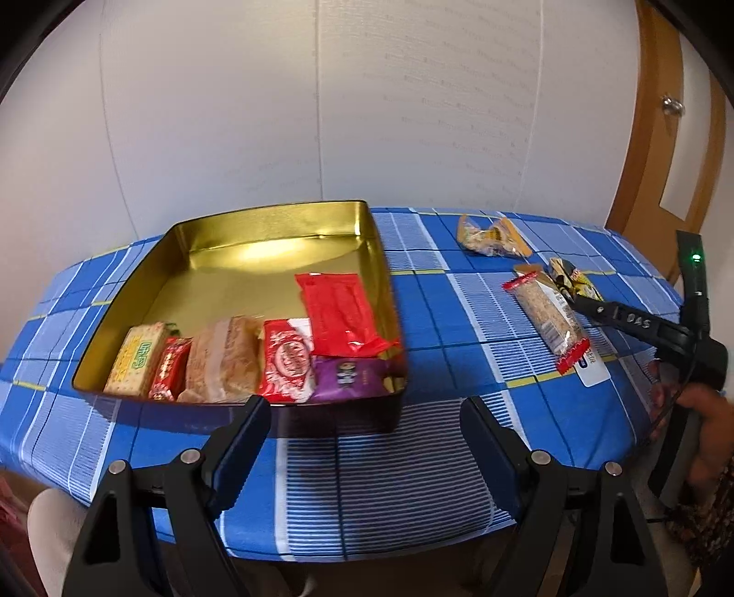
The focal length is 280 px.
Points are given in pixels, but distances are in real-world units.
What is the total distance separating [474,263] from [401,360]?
0.22 m

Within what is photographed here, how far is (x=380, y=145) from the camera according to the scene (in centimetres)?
39.5

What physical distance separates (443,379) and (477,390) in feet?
0.10

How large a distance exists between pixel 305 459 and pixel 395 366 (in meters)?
0.09

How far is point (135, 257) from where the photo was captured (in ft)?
1.16

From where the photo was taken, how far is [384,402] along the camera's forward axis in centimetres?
14.8

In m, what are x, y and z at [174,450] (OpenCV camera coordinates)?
(-0.141, 0.097, 0.158)

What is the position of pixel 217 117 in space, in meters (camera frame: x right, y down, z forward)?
(-0.230, -0.315, 0.310)

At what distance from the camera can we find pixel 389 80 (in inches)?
12.39

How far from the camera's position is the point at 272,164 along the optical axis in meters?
0.39

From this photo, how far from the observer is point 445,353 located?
0.23 m

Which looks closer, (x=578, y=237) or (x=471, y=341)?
(x=471, y=341)

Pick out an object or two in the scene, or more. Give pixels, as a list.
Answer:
- gold tin (376, 257)

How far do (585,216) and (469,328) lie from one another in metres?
0.60

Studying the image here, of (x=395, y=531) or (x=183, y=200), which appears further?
(x=183, y=200)

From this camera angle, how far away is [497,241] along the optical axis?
327mm

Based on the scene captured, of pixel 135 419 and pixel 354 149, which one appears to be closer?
pixel 135 419

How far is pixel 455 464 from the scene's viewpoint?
16.2 centimetres
